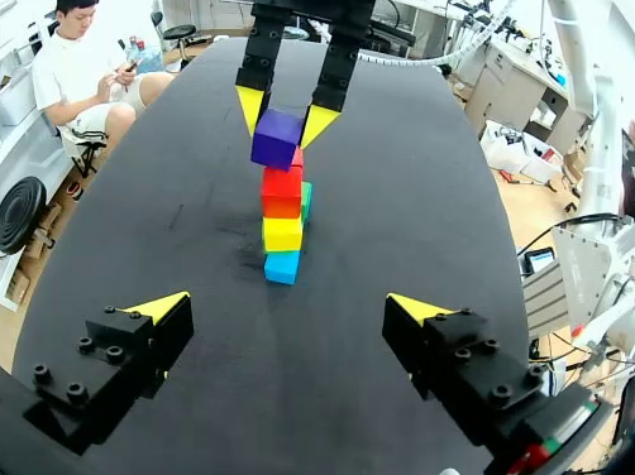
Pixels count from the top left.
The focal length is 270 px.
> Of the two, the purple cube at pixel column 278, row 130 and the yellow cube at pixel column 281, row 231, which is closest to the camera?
The purple cube
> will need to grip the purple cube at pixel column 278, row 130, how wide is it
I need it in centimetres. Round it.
Around 3 centimetres
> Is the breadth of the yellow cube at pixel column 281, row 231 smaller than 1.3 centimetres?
No
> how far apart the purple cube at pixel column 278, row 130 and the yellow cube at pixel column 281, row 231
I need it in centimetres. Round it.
Around 8 centimetres
